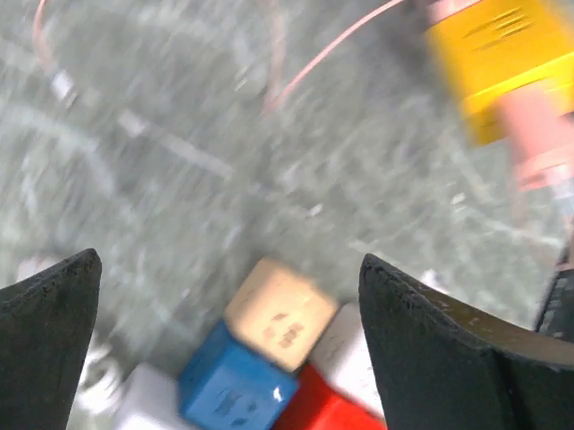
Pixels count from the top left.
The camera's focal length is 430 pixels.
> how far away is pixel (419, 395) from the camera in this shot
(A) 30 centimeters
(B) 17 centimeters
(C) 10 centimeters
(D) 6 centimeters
C
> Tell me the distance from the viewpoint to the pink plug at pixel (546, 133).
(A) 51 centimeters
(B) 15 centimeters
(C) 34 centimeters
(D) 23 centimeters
D
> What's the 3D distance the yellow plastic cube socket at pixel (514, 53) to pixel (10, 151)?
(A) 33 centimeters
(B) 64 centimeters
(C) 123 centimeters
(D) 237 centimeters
A
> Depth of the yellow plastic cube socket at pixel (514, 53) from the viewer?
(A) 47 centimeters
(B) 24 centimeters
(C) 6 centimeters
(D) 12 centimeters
B
